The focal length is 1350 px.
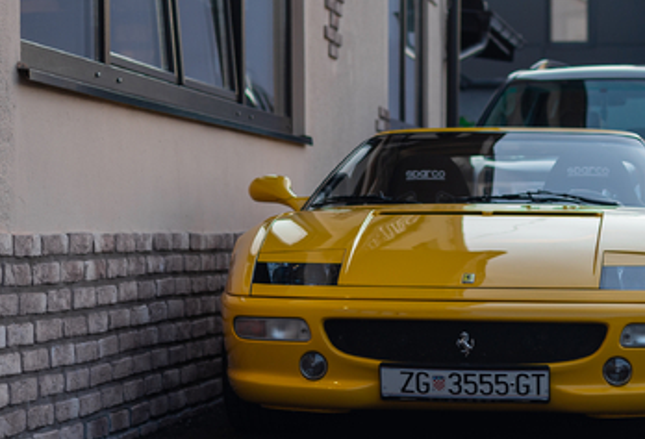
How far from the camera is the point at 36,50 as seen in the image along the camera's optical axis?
5139 millimetres

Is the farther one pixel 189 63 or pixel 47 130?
pixel 189 63

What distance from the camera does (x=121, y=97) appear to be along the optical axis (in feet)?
18.9

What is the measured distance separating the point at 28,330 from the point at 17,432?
368 millimetres

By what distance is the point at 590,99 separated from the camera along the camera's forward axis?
9.54m

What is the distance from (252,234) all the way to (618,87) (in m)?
4.70

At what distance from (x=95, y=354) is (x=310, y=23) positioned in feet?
13.1

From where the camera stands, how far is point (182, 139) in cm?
659

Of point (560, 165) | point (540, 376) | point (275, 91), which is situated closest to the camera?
point (540, 376)

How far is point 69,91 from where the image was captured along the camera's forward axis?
5340mm

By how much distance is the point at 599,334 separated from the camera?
4.92 meters

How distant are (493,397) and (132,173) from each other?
77.8 inches

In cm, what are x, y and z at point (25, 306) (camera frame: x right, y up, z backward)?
(-106, -31, -482)

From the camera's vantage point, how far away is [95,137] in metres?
5.58

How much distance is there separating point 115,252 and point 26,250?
83cm

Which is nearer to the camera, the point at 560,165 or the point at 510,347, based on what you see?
the point at 510,347

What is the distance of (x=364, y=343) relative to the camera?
5.05 meters

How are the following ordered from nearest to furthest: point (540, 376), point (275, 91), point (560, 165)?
point (540, 376) → point (560, 165) → point (275, 91)

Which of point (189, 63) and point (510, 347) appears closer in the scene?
point (510, 347)

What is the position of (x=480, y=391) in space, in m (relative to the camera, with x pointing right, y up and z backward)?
(0.58, -0.63, -4.94)

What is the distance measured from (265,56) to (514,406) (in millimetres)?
4069

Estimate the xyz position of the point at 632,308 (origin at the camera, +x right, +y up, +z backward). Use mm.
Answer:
(1126, -323, -4905)

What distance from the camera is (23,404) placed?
4780 mm
